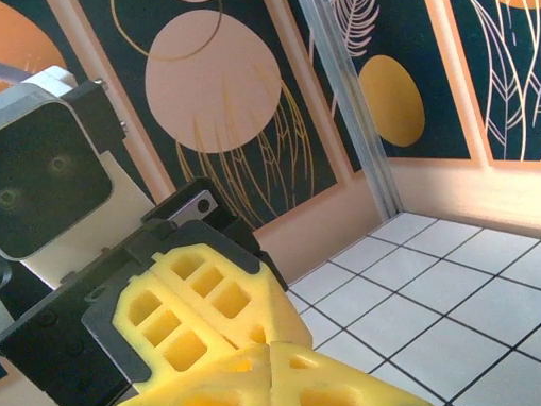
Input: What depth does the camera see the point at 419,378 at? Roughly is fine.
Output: 48 centimetres
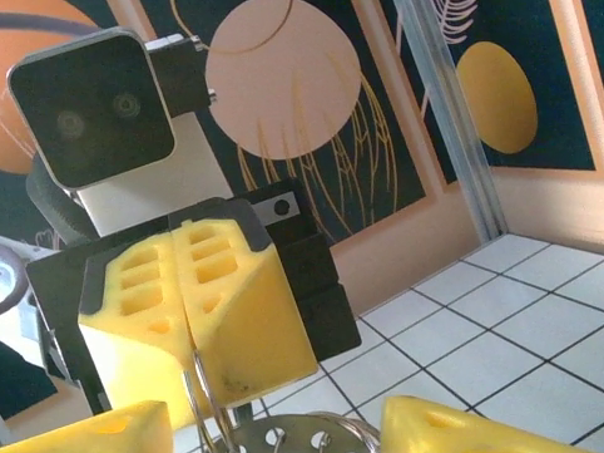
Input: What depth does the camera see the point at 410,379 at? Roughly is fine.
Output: 62 centimetres
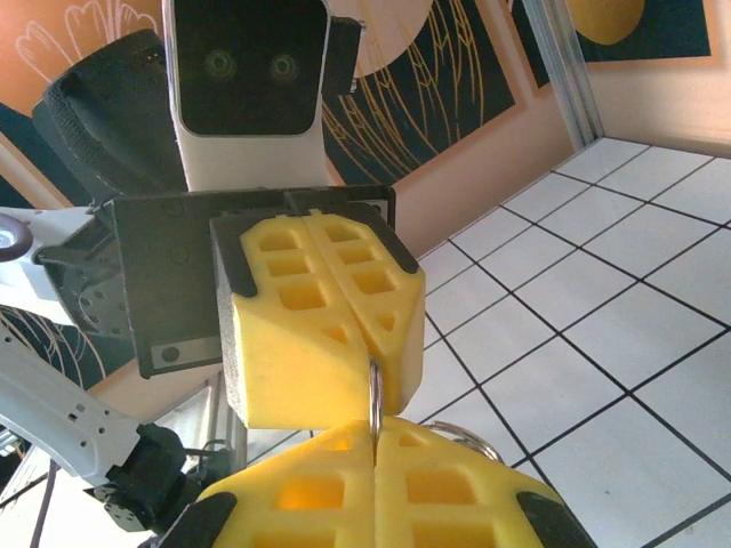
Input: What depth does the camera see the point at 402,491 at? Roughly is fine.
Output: 6 centimetres
